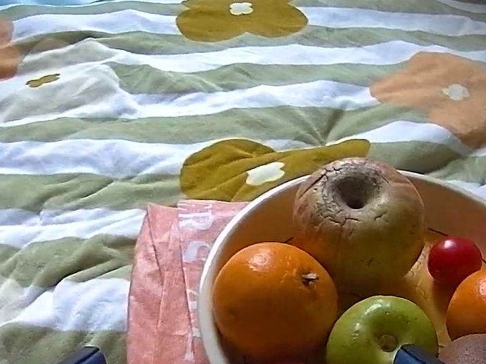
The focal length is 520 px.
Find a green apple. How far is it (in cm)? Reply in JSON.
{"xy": [375, 351], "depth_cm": 20.9}
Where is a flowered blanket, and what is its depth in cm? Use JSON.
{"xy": [52, 115], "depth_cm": 78.3}
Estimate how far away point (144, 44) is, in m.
0.912
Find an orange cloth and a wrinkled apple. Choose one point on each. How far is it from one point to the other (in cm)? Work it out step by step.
Orange cloth: pixel (163, 310), depth ≈ 27.4 cm
Wrinkled apple: pixel (358, 226), depth ≈ 24.7 cm
Difference in the image plane ≈ 10.8 cm
Depth difference = 27.4 − 24.7 = 2.7 cm
Distance = √(difference in the image plane² + depth difference²) = √(10.8² + 2.7²) = 11.1 cm
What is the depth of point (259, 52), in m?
0.896
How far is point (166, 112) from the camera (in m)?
0.785
